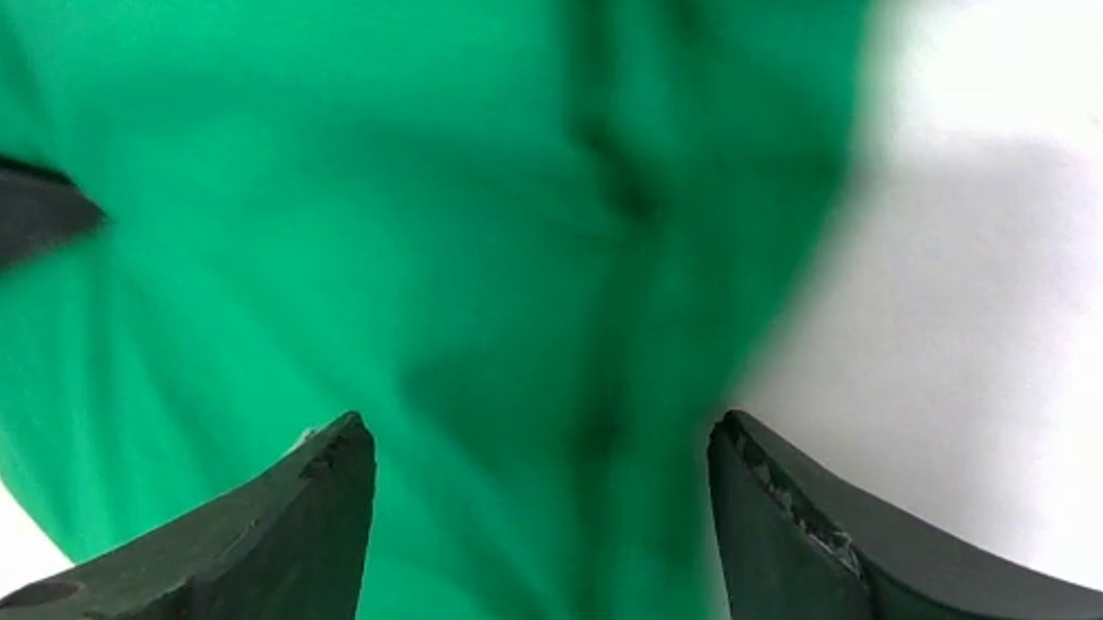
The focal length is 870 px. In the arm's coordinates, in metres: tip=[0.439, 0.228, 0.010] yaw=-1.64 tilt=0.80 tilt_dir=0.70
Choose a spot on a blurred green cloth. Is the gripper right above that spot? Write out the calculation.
Blurred green cloth: at (387, 139)
Going straight down, the gripper lands at: (574, 410)
Error right in the image ≈ -0.040 m
Error up in the image ≈ 0.046 m
Image right, in the arm's axes = (cos(yaw), sin(yaw)) = (cos(-1.64), sin(-1.64)) = (-0.069, -0.998)
Image up, in the arm's axes = (-sin(yaw), cos(yaw)) = (0.998, -0.069)
Move = error right × image right + error up × image up = -0.040 × (-0.069, -0.998) + 0.046 × (0.998, -0.069) = (0.049, 0.037) m
Goal = tip + move = (0.439, 0.228) + (0.049, 0.037) = (0.488, 0.265) m
Length of the move = √(0.049² + 0.037²) = 0.061 m
Lined up (within 0.02 m)? 0.061 ≥ 0.02, so no
